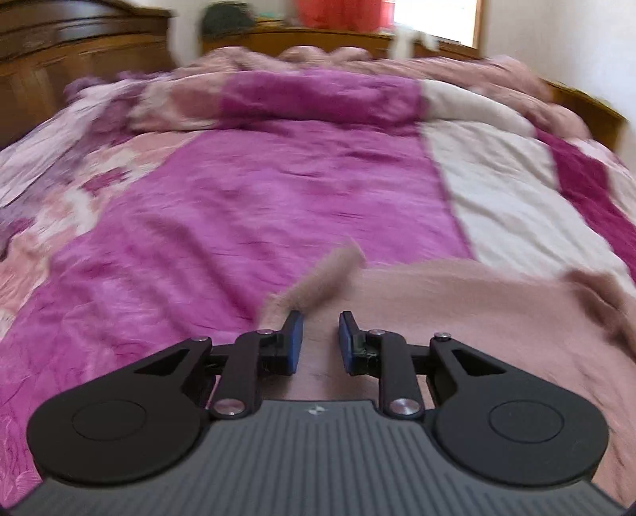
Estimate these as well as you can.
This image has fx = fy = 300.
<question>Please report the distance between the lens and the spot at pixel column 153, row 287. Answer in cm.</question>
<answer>20.2</answer>
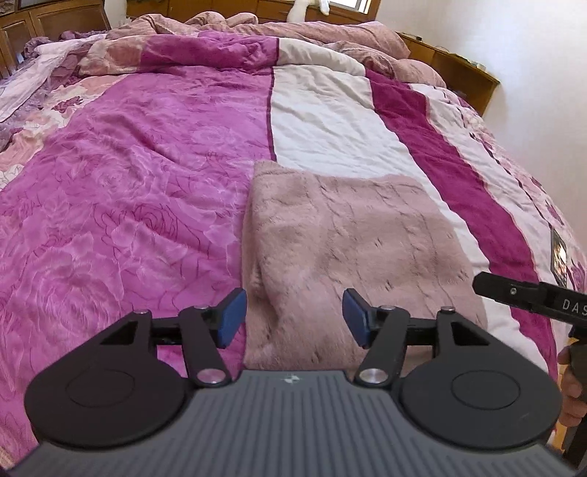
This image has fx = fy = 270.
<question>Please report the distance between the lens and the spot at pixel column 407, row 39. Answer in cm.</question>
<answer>194.2</answer>
